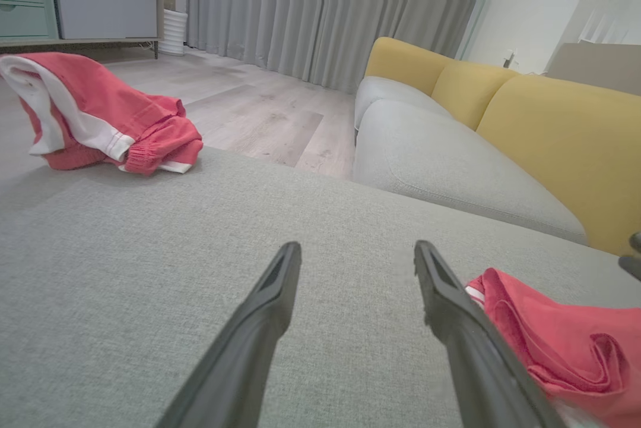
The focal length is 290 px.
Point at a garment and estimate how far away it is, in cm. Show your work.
Position in the image: (117, 125)
Endpoints: (93, 162), (99, 64)
Size in pixels = sqrt((99 - 93)**2 + (162 - 64)**2) = 98 px
True size ~ 10.5 cm
Distance = focal length * true size / size in pixels = 290 * 10.5 / 98 = 31.1 cm
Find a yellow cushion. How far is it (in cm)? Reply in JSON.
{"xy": [470, 81], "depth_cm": 181.8}
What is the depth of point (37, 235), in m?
0.22
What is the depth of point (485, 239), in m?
0.39
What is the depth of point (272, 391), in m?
0.17
